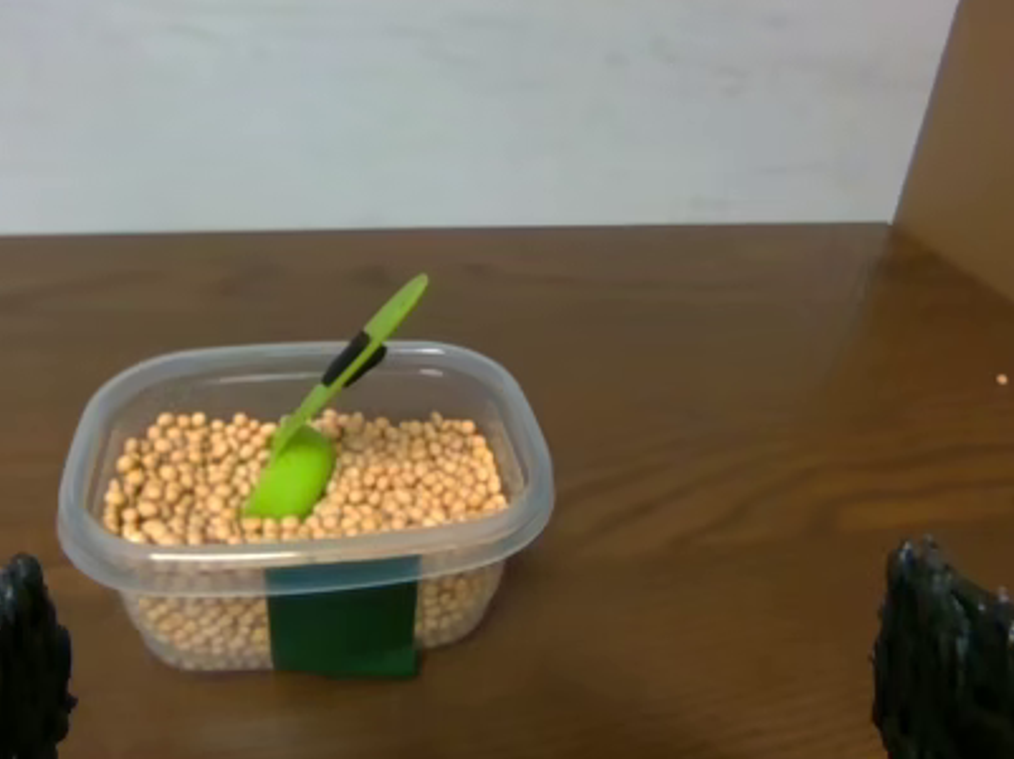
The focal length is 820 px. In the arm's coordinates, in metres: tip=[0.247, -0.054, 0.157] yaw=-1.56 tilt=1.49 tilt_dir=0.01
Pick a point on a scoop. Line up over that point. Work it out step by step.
Scoop: pixel (292, 484)
Spot straight below the gripper: below the picture
Offset right in the picture ≈ -0.055 m
Offset up in the picture ≈ 0.171 m
Picture right, in the arm's axes = (cos(yaw), sin(yaw)) = (cos(-1.56), sin(-1.56)) = (0.011, -1.000)
Picture up, in the arm's axes = (-sin(yaw), cos(yaw)) = (1.000, 0.011)
Move = offset right × picture right + offset up × picture up = -0.055 × (0.011, -1.000) + 0.171 × (1.000, 0.011) = (0.170, 0.057) m
Goal = tip + move = (0.247, -0.054) + (0.170, 0.057) = (0.417, 0.003) m
Distance to move = √(0.170² + 0.057²) = 0.179 m
Lined up already (within 0.02 m)? 0.179 ≥ 0.02, so no
